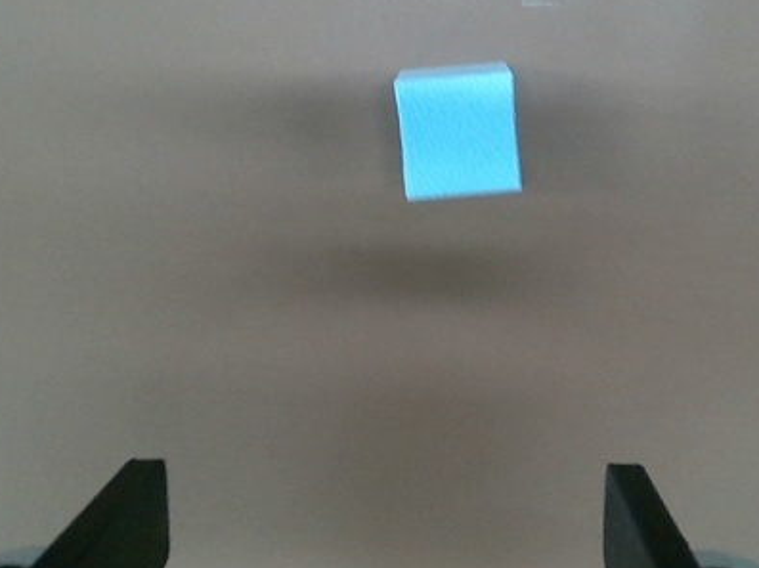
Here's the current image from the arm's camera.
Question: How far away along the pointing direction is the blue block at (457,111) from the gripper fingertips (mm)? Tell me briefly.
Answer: The approach depth from the fingertips to the blue block at (457,111) is about 216 mm.

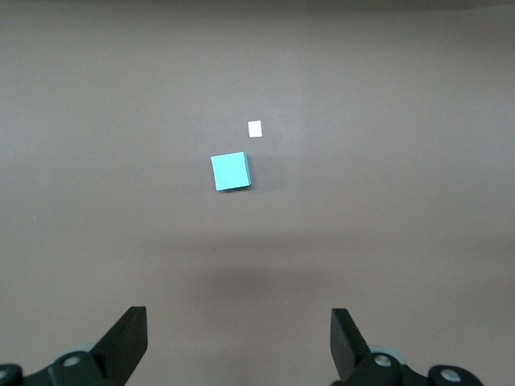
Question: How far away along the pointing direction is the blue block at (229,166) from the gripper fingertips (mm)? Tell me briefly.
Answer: The approach depth from the fingertips to the blue block at (229,166) is about 397 mm.

